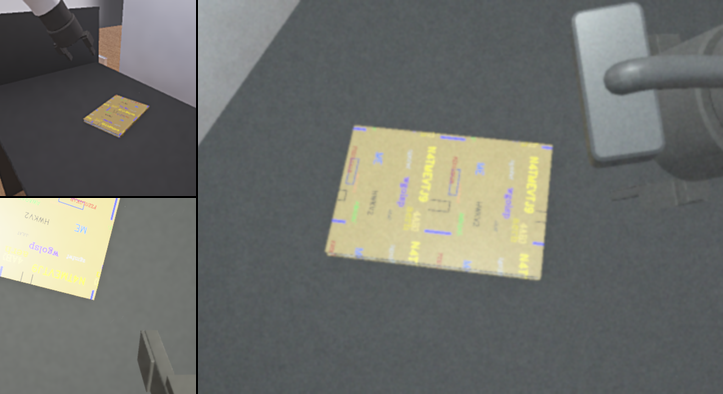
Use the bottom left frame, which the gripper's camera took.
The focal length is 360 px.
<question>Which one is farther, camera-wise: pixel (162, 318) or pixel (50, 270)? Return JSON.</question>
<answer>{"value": "pixel (162, 318)"}</answer>
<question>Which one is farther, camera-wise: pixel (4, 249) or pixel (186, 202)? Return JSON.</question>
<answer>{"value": "pixel (186, 202)"}</answer>
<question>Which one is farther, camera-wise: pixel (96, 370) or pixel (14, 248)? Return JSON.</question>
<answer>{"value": "pixel (96, 370)"}</answer>
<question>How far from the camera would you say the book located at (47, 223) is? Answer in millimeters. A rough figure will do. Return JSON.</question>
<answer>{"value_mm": 414}</answer>
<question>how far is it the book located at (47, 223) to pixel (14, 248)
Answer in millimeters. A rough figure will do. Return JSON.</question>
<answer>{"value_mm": 49}</answer>
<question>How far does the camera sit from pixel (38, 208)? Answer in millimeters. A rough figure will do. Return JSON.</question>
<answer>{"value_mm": 407}</answer>
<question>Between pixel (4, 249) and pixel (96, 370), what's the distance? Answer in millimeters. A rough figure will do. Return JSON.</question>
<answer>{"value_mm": 195}</answer>
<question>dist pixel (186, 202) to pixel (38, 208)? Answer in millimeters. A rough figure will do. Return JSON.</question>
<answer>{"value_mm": 210}</answer>
